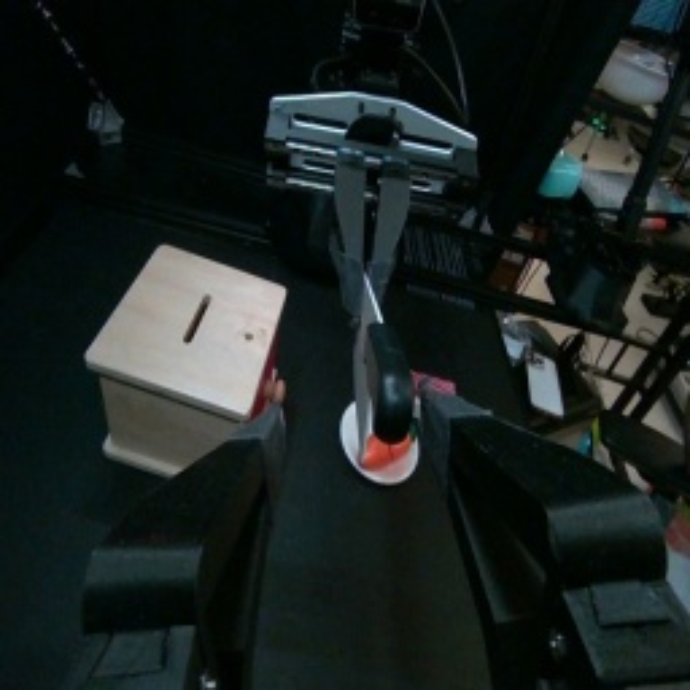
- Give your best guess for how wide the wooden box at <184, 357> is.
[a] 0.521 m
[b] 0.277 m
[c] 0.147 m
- [c]
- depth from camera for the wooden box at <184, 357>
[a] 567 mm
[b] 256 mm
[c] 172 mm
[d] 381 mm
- [d]
